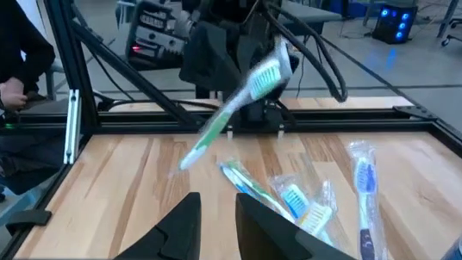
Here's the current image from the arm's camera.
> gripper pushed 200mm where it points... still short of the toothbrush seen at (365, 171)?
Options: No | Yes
No
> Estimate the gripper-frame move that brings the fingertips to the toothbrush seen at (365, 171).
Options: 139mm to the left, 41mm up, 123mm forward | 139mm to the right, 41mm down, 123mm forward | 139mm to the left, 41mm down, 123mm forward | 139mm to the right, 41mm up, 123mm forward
139mm to the right, 41mm down, 123mm forward
